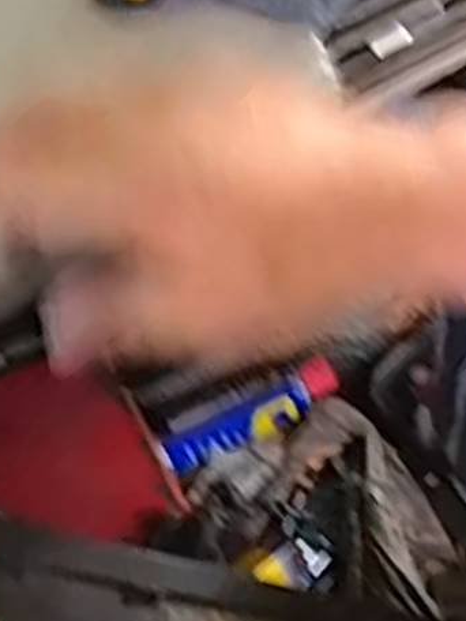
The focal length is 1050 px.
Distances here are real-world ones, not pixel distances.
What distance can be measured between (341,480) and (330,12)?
1.856ft

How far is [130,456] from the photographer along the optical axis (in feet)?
2.77

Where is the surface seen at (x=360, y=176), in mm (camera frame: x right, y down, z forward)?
(40, -43, 328)

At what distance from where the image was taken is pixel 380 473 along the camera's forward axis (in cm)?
92.9

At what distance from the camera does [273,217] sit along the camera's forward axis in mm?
323

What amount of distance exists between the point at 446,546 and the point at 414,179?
62.9 centimetres

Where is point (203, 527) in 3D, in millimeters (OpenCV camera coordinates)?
(-23, 177, 881)

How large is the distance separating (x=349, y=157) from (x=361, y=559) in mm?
635

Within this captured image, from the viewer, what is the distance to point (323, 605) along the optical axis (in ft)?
1.95

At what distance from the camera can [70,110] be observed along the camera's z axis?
12.94 inches

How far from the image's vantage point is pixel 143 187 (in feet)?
1.04

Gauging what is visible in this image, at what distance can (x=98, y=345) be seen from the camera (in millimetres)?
358

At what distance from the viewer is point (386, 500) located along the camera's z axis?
3.021 feet

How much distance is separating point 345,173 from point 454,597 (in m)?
0.64

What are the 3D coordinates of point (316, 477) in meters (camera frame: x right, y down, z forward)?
(0.074, 0.145, 0.934)

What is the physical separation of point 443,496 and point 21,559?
1.556 ft

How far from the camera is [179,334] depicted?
34.9cm

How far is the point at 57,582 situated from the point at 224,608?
0.09m
